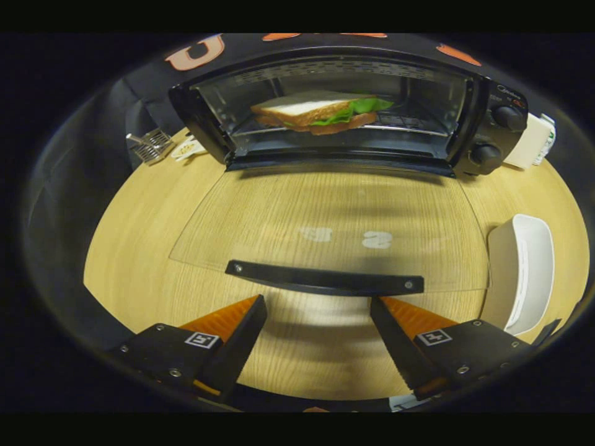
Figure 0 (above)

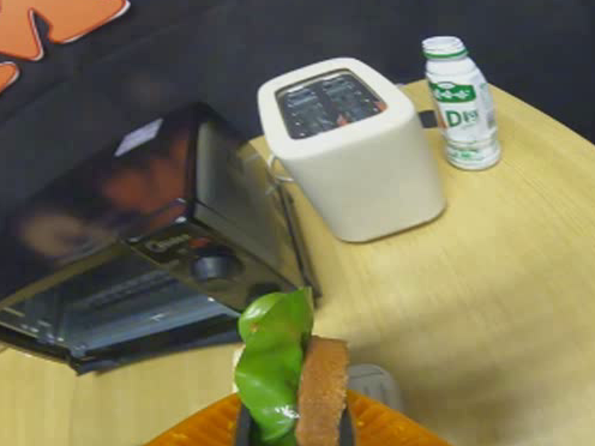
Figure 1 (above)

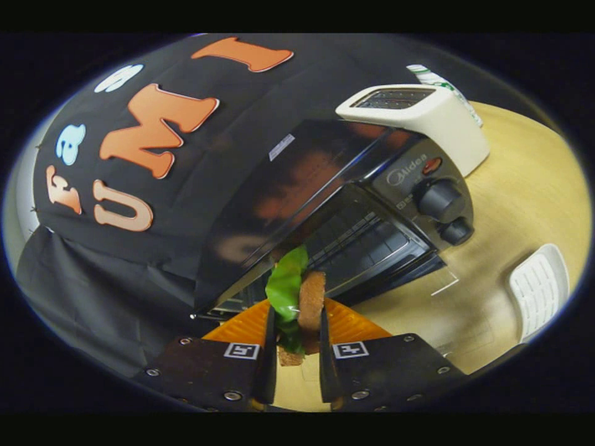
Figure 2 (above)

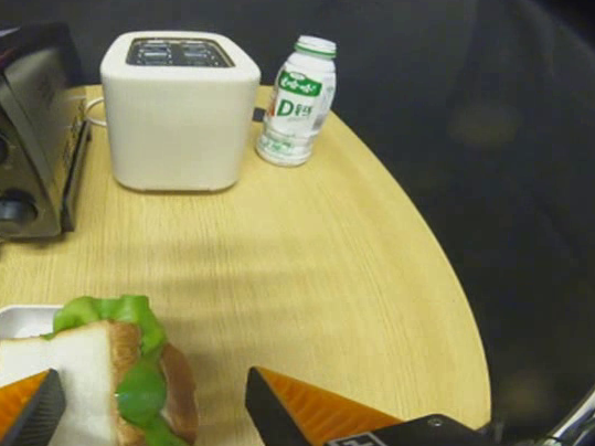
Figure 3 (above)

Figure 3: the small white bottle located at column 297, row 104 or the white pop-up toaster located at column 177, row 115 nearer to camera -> the white pop-up toaster
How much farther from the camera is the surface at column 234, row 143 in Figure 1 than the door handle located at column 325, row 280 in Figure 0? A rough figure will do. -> 0.23 m
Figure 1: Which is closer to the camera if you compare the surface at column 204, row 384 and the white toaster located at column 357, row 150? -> the white toaster located at column 357, row 150
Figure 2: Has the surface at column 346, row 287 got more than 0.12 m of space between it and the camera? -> yes
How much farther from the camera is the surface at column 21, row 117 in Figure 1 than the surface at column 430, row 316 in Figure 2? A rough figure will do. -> 0.37 m
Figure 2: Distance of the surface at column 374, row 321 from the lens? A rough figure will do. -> ~0.22 m
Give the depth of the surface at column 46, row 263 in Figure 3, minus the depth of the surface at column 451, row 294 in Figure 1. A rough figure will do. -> -0.08 m
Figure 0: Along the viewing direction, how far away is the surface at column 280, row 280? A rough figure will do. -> ~0.16 m
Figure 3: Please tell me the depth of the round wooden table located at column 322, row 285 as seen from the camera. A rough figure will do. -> ~0.31 m
